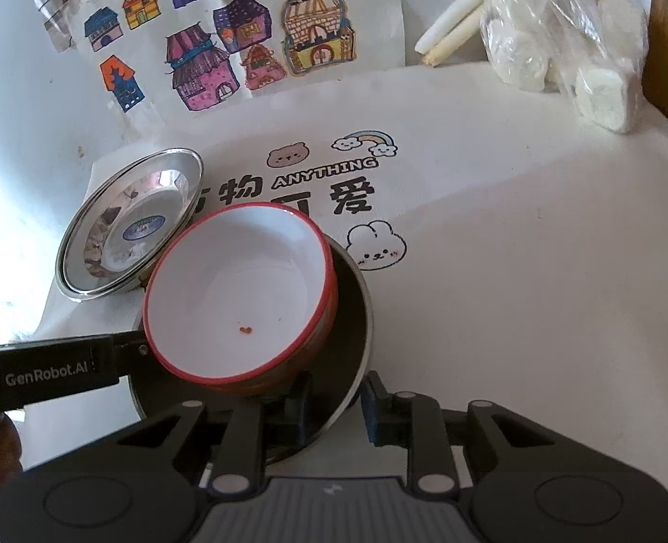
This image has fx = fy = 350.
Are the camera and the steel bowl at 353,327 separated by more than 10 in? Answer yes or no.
No.
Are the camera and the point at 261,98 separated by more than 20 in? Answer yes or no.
No.
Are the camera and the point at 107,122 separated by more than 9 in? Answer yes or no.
Yes.
